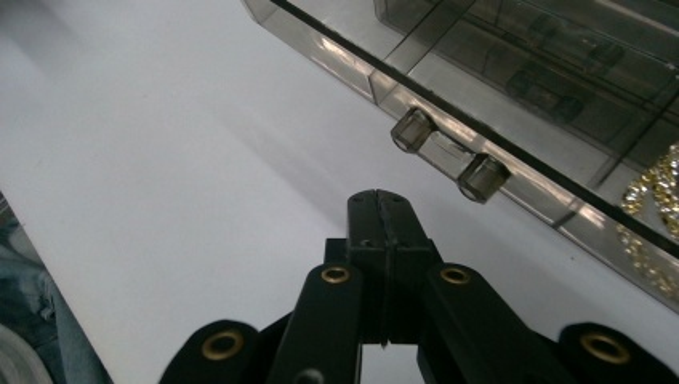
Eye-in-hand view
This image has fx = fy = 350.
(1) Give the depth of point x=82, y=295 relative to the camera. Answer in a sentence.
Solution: Measured from the camera, point x=82, y=295 is 8.1 inches away.
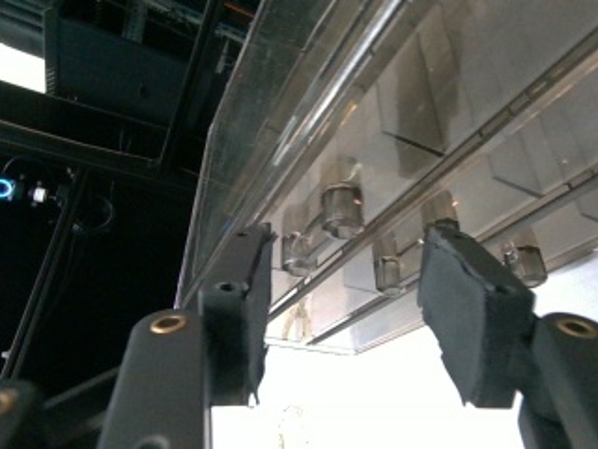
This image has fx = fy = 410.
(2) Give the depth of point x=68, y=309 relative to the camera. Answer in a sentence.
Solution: Measured from the camera, point x=68, y=309 is 48.1 inches away.
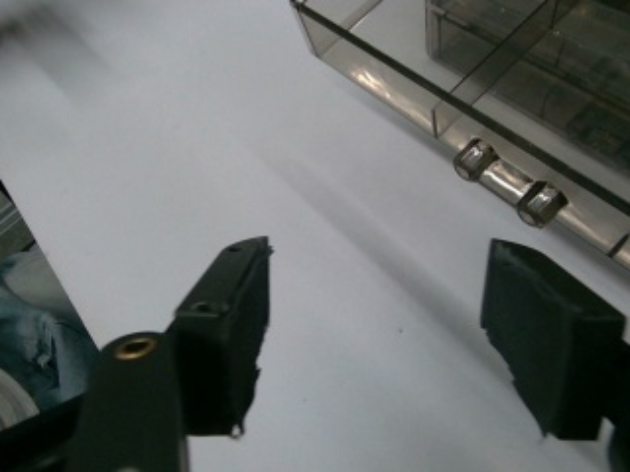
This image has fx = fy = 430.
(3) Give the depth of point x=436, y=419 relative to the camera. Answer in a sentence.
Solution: Measured from the camera, point x=436, y=419 is 7.1 inches away.
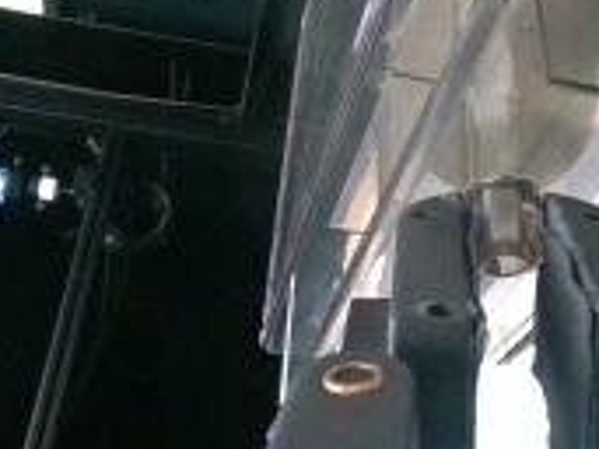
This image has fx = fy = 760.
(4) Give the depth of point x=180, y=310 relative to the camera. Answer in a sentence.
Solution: Measured from the camera, point x=180, y=310 is 59.2 inches away.
